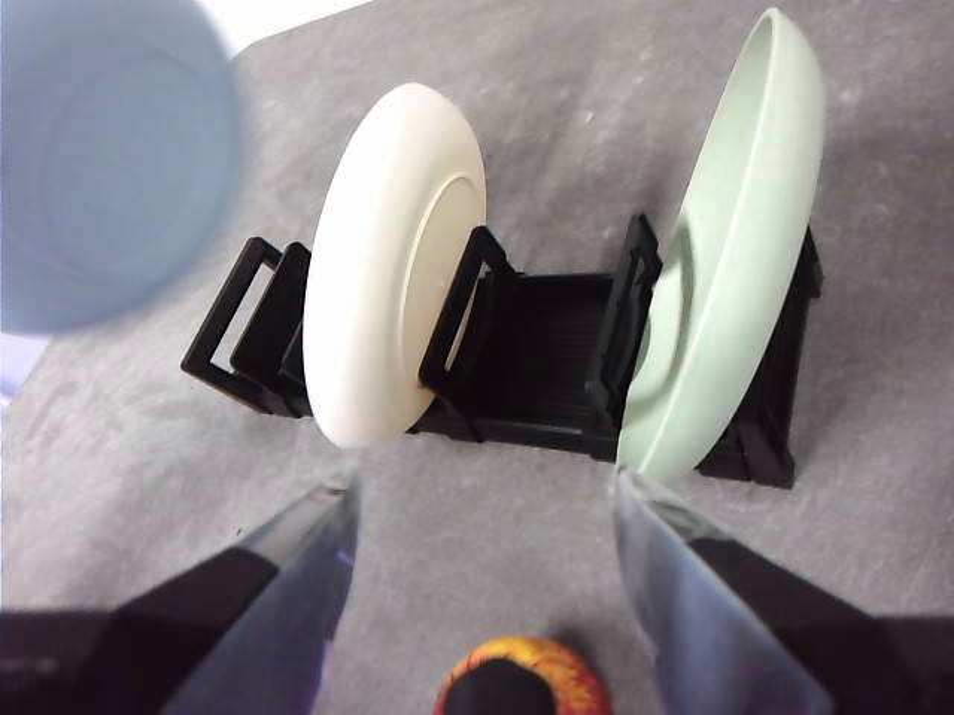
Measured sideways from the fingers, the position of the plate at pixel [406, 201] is 3.6 cm left.
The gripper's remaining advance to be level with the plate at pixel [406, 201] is 18.4 cm.
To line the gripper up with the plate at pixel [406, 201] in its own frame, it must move 2.9 cm up.
